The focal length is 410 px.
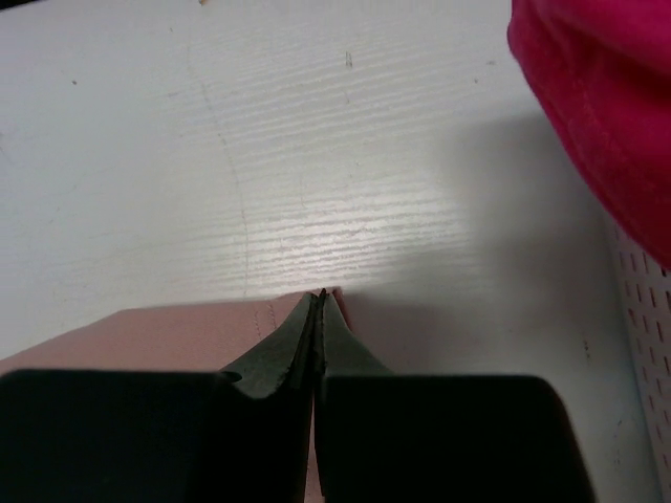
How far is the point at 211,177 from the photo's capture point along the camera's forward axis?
20.0cm

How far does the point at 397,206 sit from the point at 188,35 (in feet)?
0.445

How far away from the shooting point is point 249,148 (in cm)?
19.7

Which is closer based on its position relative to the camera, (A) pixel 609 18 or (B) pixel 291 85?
(A) pixel 609 18

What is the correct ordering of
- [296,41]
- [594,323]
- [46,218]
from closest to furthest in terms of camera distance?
1. [594,323]
2. [296,41]
3. [46,218]

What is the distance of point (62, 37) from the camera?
21.4cm

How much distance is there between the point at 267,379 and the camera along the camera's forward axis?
7.4 centimetres

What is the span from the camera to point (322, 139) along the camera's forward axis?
7.54 inches

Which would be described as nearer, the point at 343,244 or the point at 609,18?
the point at 609,18

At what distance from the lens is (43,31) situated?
21.6 cm

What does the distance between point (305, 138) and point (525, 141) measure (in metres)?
0.098

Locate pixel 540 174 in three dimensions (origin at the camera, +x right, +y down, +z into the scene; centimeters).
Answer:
(8.8, -3.6, 17.6)

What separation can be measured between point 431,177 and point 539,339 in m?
0.084

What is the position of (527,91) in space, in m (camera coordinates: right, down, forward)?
(0.083, -0.072, 0.177)

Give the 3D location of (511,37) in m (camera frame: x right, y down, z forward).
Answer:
(0.039, -0.049, 0.091)

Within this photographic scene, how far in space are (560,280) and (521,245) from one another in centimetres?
2.2

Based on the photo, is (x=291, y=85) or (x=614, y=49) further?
(x=291, y=85)

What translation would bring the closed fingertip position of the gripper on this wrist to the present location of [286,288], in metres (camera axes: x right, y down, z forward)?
(-0.017, -0.002, 0.044)

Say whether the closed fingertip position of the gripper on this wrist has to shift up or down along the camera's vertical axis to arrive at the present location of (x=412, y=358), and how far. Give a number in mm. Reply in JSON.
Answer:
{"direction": "down", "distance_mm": 29}

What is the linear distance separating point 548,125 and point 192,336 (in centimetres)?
18.9

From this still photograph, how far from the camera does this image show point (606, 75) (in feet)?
0.231

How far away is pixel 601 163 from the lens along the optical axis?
7.5 cm

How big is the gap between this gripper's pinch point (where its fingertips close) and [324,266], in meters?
0.043

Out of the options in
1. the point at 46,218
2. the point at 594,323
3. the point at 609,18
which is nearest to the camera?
the point at 609,18

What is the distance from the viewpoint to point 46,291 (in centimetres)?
21.4

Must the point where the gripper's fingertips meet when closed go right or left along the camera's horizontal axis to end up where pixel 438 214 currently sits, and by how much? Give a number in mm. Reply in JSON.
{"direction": "right", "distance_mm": 52}

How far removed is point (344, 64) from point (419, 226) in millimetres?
83
